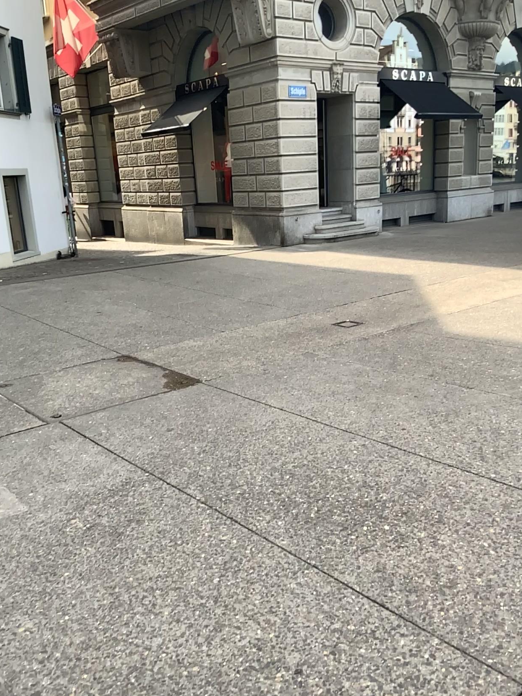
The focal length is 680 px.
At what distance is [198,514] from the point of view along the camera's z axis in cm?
304

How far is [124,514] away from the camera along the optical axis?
3.08 metres

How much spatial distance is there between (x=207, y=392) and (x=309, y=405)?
81cm

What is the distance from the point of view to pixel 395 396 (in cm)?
440

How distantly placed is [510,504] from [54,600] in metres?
1.90

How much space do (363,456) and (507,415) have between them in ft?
3.33

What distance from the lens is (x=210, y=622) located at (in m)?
2.29

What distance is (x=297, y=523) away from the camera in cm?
291

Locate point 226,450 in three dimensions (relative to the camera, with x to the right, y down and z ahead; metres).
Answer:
(-0.19, 0.57, 3.75)

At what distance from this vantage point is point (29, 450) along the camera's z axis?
3911 millimetres

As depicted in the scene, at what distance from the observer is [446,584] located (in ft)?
7.89

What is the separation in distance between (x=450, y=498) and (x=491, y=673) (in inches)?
43.5

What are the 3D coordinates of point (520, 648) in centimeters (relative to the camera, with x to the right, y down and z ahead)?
(79, 92, 206)

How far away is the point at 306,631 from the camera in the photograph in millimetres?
2210

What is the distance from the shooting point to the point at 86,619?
2.35 m

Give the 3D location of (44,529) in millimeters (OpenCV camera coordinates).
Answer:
(-948, 800, 2980)

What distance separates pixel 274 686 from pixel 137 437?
7.29ft
